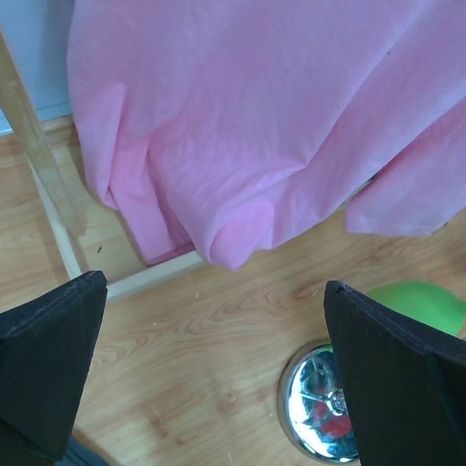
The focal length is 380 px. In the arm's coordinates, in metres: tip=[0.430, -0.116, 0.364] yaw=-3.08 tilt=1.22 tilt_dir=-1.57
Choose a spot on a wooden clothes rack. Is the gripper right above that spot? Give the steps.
Wooden clothes rack: at (14, 107)
Where the gripper would land: (167, 342)
Error right in the image ≈ -0.112 m
Error up in the image ≈ 0.111 m
Image right, in the arm's axes = (cos(yaw), sin(yaw)) = (cos(-3.08), sin(-3.08)) = (-0.998, -0.062)
Image up, in the arm's axes = (-sin(yaw), cos(yaw)) = (0.062, -0.998)
Move = error right × image right + error up × image up = -0.112 × (-0.998, -0.062) + 0.111 × (0.062, -0.998) = (0.119, -0.104) m
New position = tip + move = (0.430, -0.116) + (0.119, -0.104) = (0.549, -0.220) m
Length of the move = √(0.119² + (-0.104)²) = 0.158 m
Lined up (within 0.02 m)? 0.158 ≥ 0.02, so no
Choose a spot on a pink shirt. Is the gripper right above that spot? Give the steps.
Pink shirt: at (285, 116)
Where the gripper would land: (167, 342)
Error right in the image ≈ 0.086 m
Error up in the image ≈ 0.191 m
Image right, in the arm's axes = (cos(yaw), sin(yaw)) = (cos(-3.08), sin(-3.08)) = (-0.998, -0.062)
Image up, in the arm's axes = (-sin(yaw), cos(yaw)) = (0.062, -0.998)
Move = error right × image right + error up × image up = 0.086 × (-0.998, -0.062) + 0.191 × (0.062, -0.998) = (-0.074, -0.196) m
New position = tip + move = (0.430, -0.116) + (-0.074, -0.196) = (0.356, -0.312) m
Length of the move = √((-0.074)² + (-0.196)²) = 0.210 m
Lined up (within 0.02 m)? 0.210 ≥ 0.02, so no
